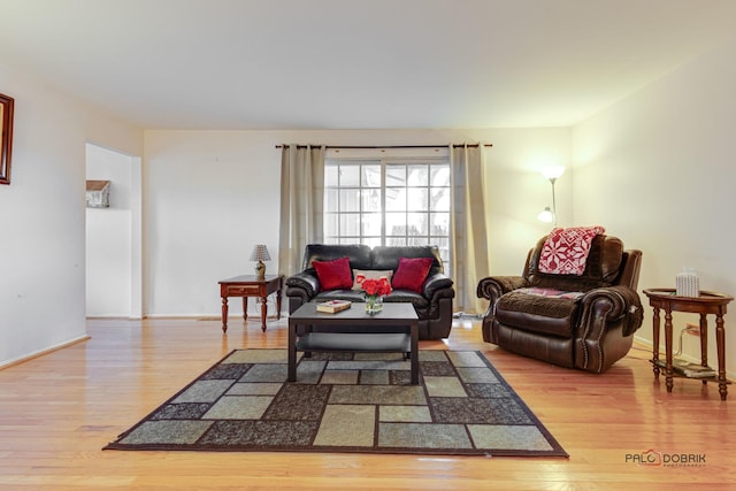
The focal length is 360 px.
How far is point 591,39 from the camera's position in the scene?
8.48ft

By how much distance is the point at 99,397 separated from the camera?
239 cm

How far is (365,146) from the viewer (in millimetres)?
4734

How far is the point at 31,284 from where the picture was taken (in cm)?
322

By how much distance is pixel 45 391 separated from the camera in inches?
97.5

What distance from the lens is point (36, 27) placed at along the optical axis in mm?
2430

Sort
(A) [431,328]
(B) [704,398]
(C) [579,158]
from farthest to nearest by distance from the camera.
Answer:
1. (C) [579,158]
2. (A) [431,328]
3. (B) [704,398]

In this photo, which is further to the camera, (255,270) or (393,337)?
(255,270)

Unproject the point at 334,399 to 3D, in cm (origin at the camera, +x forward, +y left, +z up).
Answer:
(233, 22, -98)

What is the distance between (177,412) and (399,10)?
9.10 feet

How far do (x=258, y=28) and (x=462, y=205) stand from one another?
3.06m

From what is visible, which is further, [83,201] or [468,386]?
[83,201]

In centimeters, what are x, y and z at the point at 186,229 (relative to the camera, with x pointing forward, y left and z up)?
(477, 237, 21)

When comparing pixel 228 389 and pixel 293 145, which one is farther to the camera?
pixel 293 145

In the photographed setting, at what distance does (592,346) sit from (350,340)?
1812mm

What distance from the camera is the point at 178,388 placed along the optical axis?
99.6 inches

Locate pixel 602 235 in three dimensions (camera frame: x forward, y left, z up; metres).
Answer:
(3.38, -2.17, 0.10)

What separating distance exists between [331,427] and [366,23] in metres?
2.49

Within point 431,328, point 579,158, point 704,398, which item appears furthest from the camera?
point 579,158

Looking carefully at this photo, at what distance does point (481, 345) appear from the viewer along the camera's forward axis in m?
3.55

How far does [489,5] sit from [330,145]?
2818 mm

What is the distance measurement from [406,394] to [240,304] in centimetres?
302

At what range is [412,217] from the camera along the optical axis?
481 cm
